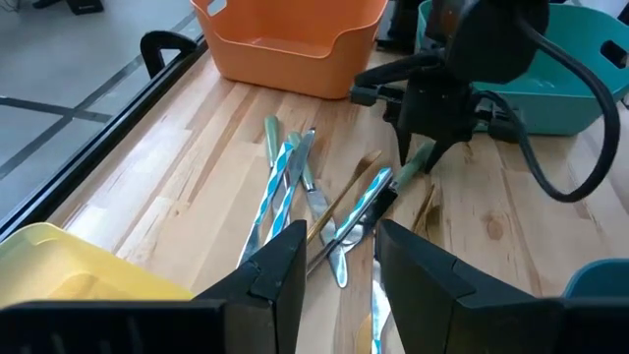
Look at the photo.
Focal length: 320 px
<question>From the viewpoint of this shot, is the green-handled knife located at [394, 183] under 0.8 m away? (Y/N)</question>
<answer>Y</answer>
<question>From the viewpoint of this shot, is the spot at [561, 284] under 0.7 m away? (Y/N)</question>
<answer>Y</answer>
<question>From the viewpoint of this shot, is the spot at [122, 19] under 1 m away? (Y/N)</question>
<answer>N</answer>
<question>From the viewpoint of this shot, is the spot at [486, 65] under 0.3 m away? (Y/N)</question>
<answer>Y</answer>
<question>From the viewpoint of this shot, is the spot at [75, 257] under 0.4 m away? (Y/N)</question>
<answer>Y</answer>
